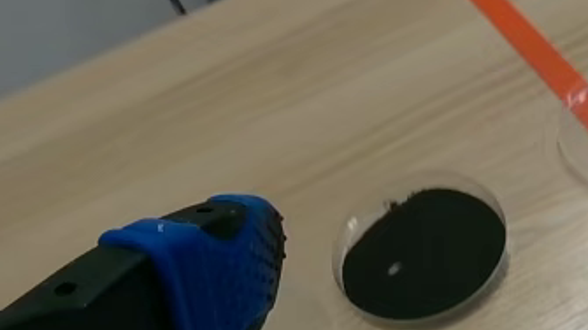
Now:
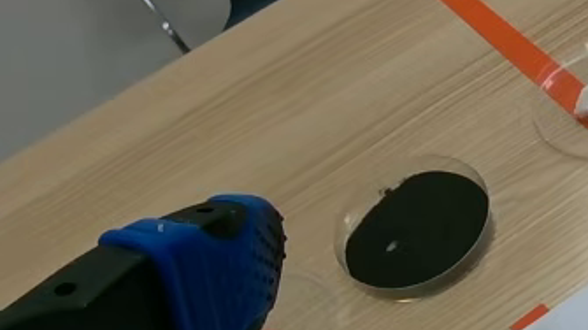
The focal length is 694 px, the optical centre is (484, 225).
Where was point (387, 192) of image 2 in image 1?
[392, 205]
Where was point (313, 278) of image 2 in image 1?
[305, 293]
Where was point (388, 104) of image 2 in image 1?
[400, 104]
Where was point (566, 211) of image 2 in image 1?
out of view
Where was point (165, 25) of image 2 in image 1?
out of view
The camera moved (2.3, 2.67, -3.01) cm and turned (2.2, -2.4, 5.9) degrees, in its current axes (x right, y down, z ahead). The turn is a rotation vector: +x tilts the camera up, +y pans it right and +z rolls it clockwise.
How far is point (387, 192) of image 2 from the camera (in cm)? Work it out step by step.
Same point in image 1: (392, 205)
Lens distortion: small
Without the rotation = (392, 205) rotated by (-2.2, 2.4, -5.9) degrees = (421, 240)
Parallax in y = 240 − 192 = 48 px
Pixels from centre = 240 − 225 = 15 px
Depth = (focal length × move down − pixels from centre × move ahead) / parallax = (694 × 2.67 − 15 × (-3.01)) / 48 = (1852.98 − (-45.15)) / 48 = 1898.13 / 48 = 39.5 cm
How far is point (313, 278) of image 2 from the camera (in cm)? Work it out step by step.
Same point in image 1: (305, 293)
Lens distortion: small
Without the rotation = (305, 293) rotated by (-2.2, 2.4, -5.9) degrees = (344, 336)
Parallax in y = 336 − 278 = 58 px
Pixels from centre = 336 − 225 = 111 px
Depth = (focal length × move down − pixels from centre × move ahead) / parallax = (694 × 2.67 − 111 × (-3.01)) / 58 = (1852.98 − (-334.11)) / 58 = 2187.09 / 58 = 37.7 cm
